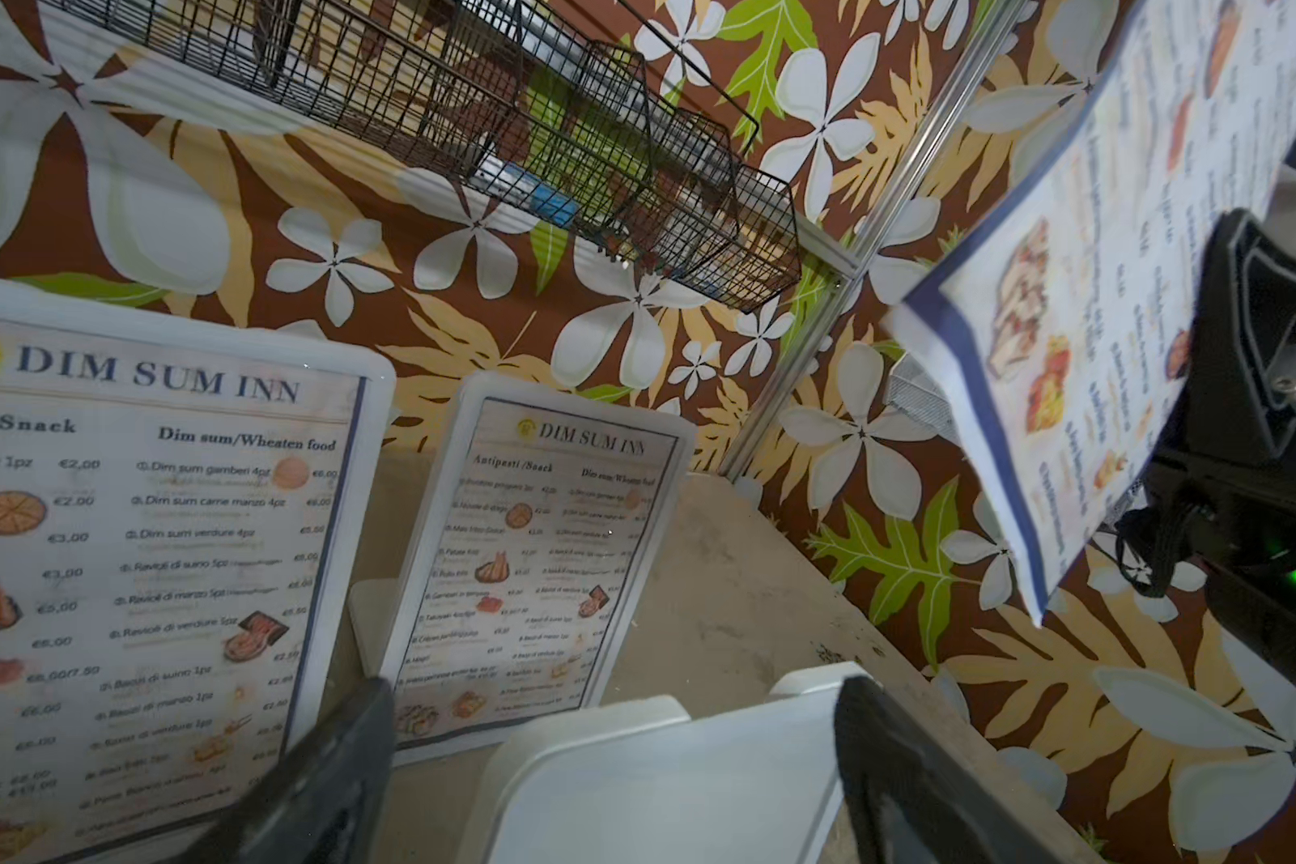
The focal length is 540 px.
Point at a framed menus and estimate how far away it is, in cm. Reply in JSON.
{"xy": [549, 500], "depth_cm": 31.1}
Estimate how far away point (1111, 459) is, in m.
0.158
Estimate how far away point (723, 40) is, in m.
0.554
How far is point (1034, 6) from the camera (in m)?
0.762
